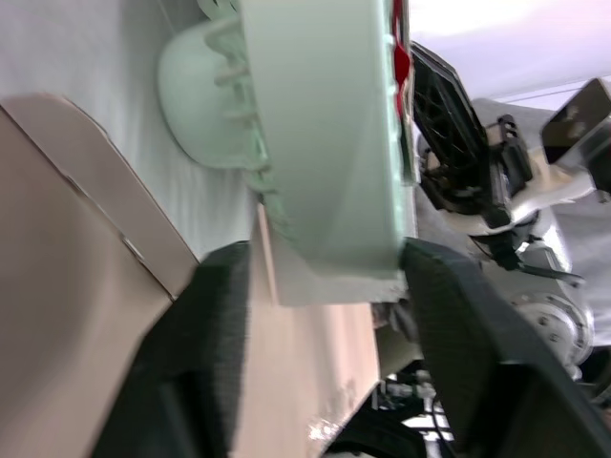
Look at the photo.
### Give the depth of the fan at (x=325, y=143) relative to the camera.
Looks like 76 mm.

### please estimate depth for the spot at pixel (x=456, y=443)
It's about 70 mm away.

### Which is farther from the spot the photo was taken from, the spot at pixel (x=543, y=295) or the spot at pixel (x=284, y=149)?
Looks like the spot at pixel (x=543, y=295).

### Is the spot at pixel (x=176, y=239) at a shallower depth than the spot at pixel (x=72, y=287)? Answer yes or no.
No

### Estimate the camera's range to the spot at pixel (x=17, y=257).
Around 76 mm.

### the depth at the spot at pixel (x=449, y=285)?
The camera is 72 mm from the spot at pixel (x=449, y=285).

